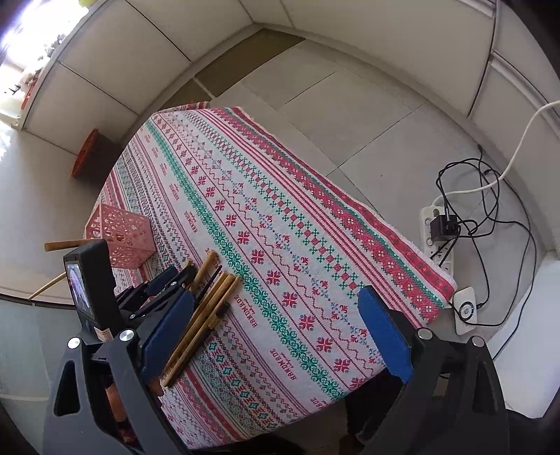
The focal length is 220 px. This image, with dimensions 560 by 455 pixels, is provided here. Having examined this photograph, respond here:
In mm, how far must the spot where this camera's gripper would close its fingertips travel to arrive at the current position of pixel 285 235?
104

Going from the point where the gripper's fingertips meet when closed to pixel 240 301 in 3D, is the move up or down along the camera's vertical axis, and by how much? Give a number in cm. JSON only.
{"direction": "down", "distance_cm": 4.3}

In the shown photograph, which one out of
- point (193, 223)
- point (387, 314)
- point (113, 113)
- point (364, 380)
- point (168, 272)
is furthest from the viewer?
point (113, 113)

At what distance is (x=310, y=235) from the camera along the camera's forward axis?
8.51 inches

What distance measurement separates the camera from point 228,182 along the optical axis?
275mm

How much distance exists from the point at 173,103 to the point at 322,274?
118.3 cm

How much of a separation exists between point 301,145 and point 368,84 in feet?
1.048

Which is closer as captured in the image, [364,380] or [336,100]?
[364,380]

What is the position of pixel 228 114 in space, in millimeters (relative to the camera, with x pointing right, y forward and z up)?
(-83, 328, 202)

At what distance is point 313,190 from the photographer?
232 millimetres

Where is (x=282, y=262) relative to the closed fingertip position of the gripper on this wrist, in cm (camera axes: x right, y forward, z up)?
(0.5, 9.4, 0.4)

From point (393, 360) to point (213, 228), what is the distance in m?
0.245

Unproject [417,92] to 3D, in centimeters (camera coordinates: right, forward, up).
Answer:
(42.7, 44.4, 42.0)

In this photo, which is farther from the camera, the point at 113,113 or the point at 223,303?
the point at 113,113

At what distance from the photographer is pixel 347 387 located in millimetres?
167

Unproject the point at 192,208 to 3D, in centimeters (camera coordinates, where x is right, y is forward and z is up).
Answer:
(-12.0, 29.2, 3.3)

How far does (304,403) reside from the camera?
17.7cm

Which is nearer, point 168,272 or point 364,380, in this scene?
point 364,380

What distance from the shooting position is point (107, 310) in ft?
0.410

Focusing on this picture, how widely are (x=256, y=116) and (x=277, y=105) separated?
7.8cm

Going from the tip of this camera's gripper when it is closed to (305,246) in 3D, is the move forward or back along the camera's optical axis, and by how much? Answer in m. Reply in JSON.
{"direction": "forward", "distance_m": 0.087}

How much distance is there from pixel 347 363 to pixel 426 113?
637 millimetres

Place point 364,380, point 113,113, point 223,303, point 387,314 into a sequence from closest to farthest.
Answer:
point 387,314 → point 364,380 → point 223,303 → point 113,113

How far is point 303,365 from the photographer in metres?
0.189

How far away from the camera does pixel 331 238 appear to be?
0.206 meters

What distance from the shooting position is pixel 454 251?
0.342 metres

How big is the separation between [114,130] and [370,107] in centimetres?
125.2
